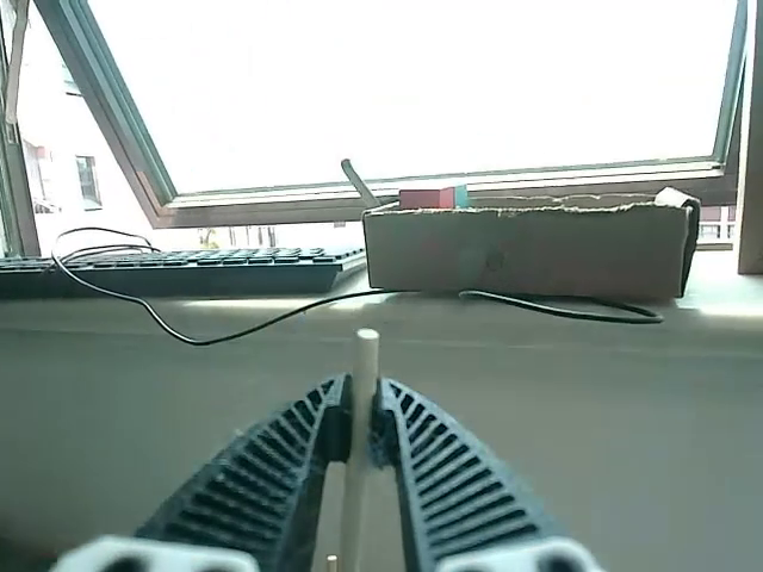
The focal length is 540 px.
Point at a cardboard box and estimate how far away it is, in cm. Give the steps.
Location: (529, 249)
Edge pixels: (365, 245), (695, 245)
Size in pixels = 695 - 365 = 330 px
Actual size ~ 17.6 cm
Depth = focal length * actual size / size in pixels = 540 * 17.6 / 330 = 28.8 cm
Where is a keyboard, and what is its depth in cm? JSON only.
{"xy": [179, 268], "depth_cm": 37.5}
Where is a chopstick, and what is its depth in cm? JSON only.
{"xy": [365, 358], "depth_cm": 12.5}
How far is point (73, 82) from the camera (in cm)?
73.4
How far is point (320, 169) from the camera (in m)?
0.769
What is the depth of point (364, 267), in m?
0.380
